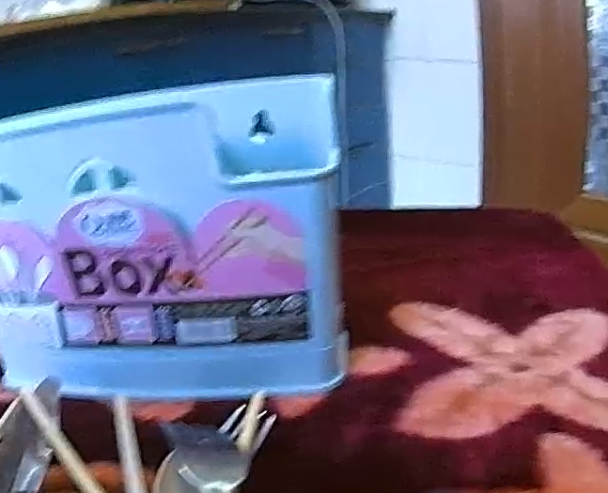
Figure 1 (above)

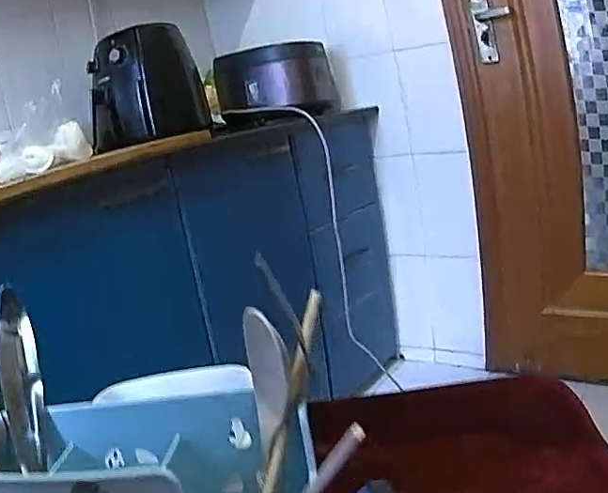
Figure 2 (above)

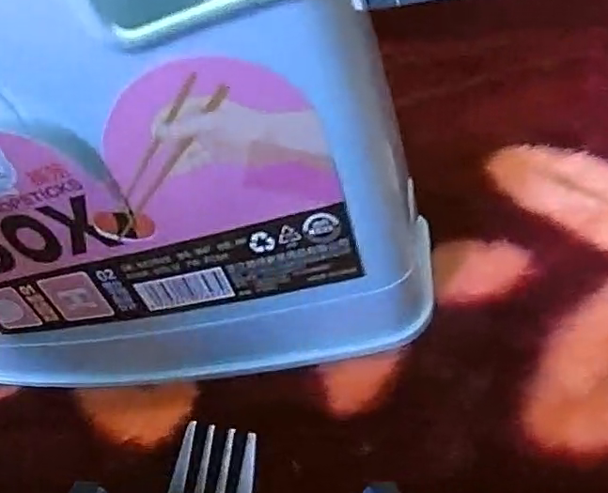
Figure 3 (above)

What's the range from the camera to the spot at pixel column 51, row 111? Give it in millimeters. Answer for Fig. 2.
1126

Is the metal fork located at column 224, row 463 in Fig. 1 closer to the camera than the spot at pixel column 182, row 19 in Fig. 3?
no

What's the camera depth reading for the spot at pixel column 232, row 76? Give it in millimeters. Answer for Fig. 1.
1126

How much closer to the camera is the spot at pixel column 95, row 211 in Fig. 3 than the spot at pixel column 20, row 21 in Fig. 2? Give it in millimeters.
1133

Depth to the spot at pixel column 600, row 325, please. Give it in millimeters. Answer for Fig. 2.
1392

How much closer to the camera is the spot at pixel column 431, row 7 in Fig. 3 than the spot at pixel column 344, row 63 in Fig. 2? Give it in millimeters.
1268

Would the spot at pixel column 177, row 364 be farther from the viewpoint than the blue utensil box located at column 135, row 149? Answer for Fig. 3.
yes

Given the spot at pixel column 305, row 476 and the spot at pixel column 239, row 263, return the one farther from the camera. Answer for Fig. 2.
spot at pixel column 239, row 263

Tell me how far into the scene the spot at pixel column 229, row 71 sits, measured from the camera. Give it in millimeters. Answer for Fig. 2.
1498

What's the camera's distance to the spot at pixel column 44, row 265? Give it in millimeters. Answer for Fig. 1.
251

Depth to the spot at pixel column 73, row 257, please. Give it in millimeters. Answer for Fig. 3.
146

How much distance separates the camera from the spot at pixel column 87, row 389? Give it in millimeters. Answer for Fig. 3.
181

